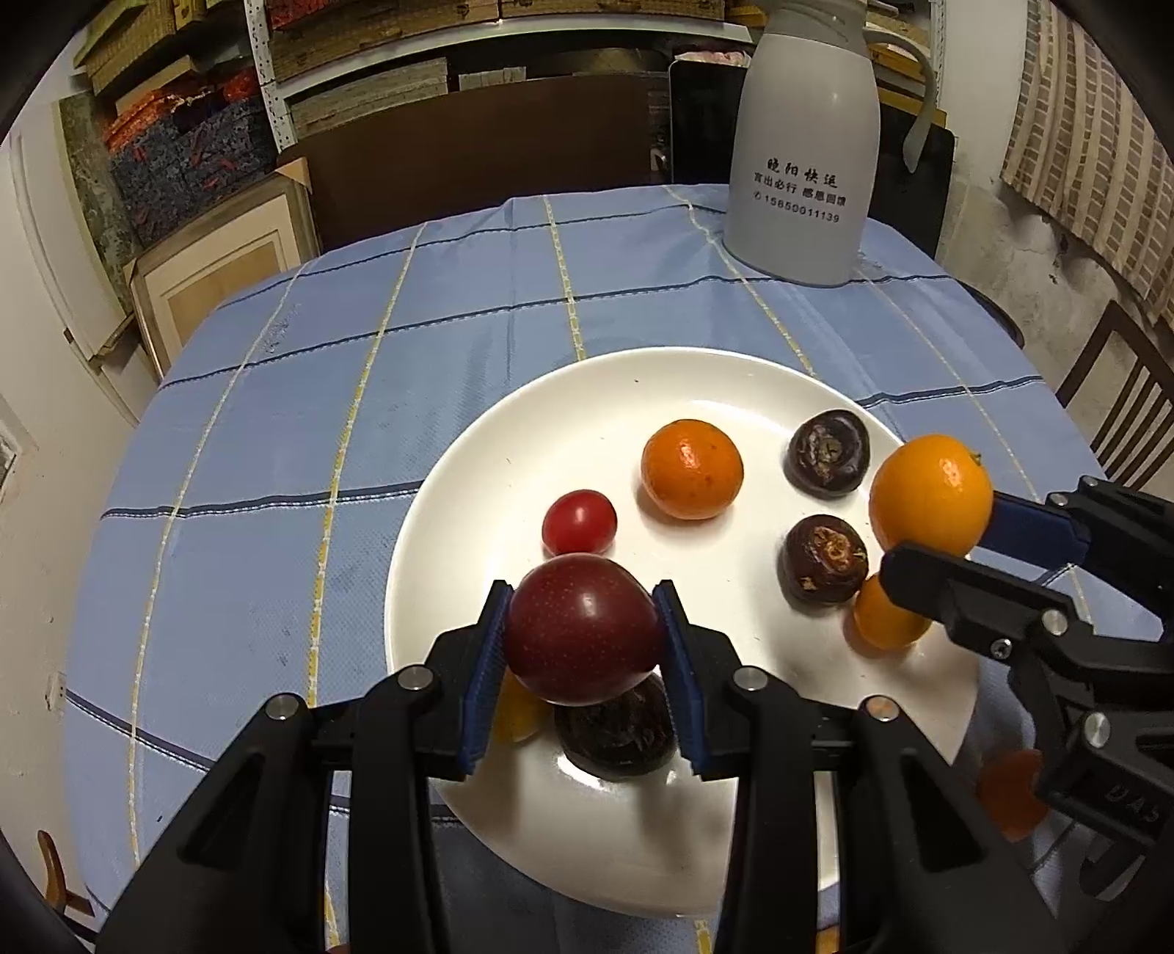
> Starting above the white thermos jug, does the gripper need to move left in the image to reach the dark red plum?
Yes.
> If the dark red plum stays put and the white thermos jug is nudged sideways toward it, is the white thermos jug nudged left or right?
Left.
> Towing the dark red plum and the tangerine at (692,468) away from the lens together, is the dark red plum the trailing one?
Yes.
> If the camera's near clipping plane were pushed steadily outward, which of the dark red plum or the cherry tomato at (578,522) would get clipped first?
The dark red plum.
